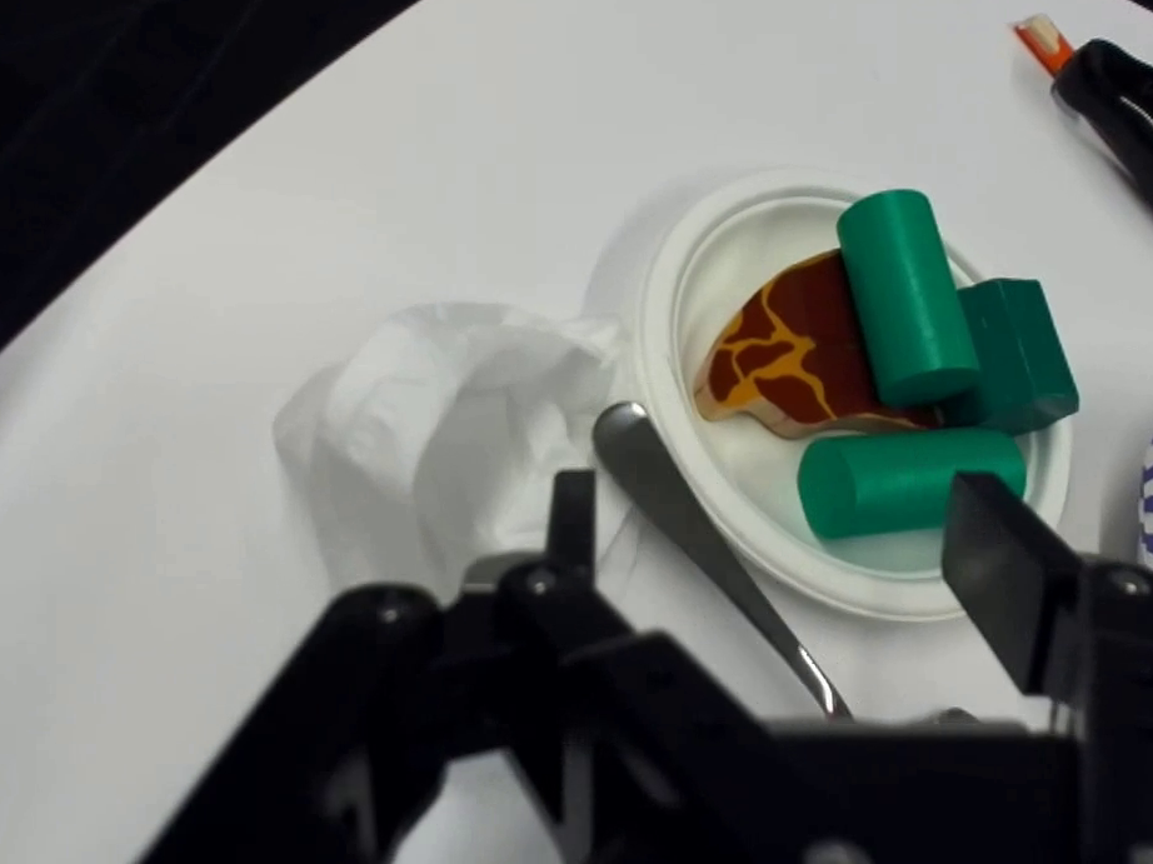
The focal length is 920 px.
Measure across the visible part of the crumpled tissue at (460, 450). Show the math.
Actual span ≈ 7.8 cm
Endpoints: (275, 440), (590, 458)
Span in pixels = sqrt((590 - 275)^2 + (458 - 440)^2) = 316 px
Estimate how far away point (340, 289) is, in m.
0.251
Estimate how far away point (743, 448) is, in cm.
26.9
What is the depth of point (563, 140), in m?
0.299
